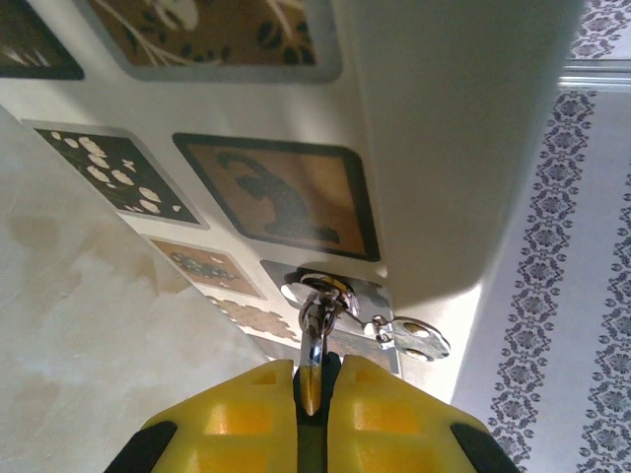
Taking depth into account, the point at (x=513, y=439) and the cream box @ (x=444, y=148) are 0.762 metres apart.
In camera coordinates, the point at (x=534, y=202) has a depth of 0.686 metres.
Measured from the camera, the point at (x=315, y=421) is 0.073 metres away.
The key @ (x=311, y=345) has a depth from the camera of 0.080 metres.
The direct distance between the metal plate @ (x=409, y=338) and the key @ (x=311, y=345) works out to 0.030 metres.
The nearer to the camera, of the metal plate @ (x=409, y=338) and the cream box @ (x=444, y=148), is the cream box.
